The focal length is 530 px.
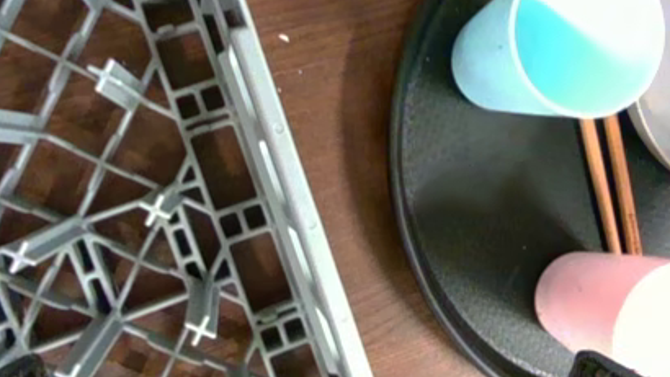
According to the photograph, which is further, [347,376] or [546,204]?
[546,204]

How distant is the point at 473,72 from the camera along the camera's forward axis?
0.29 metres

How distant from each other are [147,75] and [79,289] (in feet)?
0.39

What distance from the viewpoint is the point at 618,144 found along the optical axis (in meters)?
0.34

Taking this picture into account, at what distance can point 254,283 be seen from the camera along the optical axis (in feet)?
0.99

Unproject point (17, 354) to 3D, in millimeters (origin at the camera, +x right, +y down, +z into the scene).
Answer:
(-163, 86, 263)

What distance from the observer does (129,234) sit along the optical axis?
0.931ft

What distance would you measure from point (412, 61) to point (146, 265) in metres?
0.19

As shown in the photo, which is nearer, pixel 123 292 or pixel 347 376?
pixel 347 376

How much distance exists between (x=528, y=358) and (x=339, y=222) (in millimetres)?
153

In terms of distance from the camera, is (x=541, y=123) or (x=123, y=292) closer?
(x=123, y=292)

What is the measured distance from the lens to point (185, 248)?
283mm

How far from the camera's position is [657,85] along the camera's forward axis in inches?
13.69

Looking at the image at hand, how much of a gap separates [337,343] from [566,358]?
0.666ft

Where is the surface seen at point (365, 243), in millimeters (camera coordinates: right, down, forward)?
(18, 33, 318)

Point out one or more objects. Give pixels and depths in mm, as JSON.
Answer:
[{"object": "rack", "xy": [280, 195], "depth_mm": 225}]

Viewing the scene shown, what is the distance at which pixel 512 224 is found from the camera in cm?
33.4

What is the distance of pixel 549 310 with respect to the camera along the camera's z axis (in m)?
0.31
